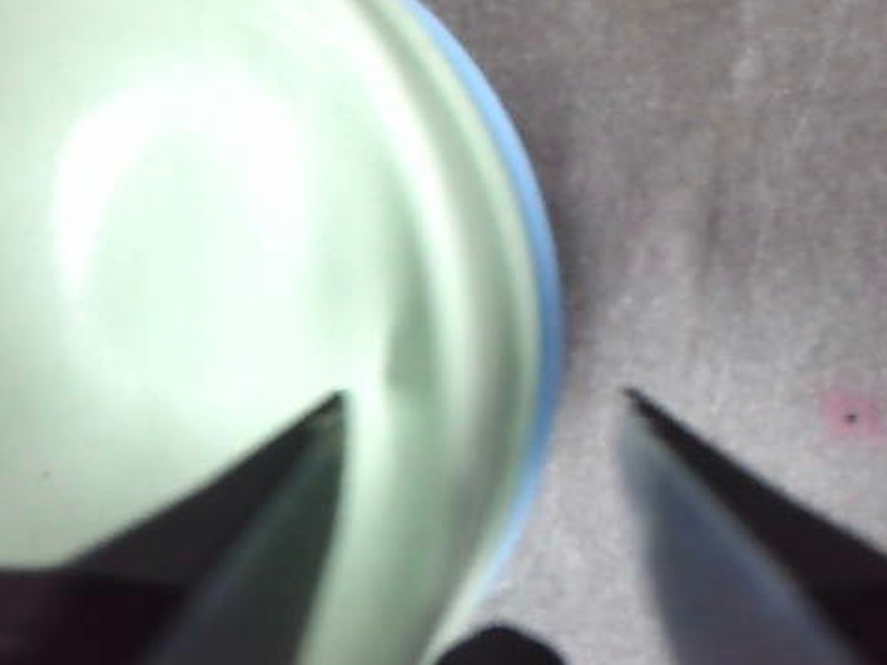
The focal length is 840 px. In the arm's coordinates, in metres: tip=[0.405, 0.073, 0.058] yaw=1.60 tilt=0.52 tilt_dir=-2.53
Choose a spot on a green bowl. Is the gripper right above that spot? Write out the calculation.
Green bowl: at (196, 190)
Spot straight below the gripper: (485, 410)
Error right in the picture ≈ -0.072 m
Error up in the picture ≈ 0.040 m
Picture right, in the arm's axes = (cos(yaw), sin(yaw)) = (cos(1.60), sin(1.60)) = (-0.029, 1.000)
Picture up, in the arm's axes = (-sin(yaw), cos(yaw)) = (-1.000, -0.029)
Move = error right · picture right + error up · picture up = -0.072 · (-0.029, 1.000) + 0.040 · (-1.000, -0.029) = (-0.038, -0.073) m
New position = tip + move = (0.405, 0.073) + (-0.038, -0.073) = (0.367, 0.000) m
Length of the move = √((-0.038)² + (-0.073)²) = 0.082 m
Lined up (within 0.02 m)? 0.082 ≥ 0.02, so no
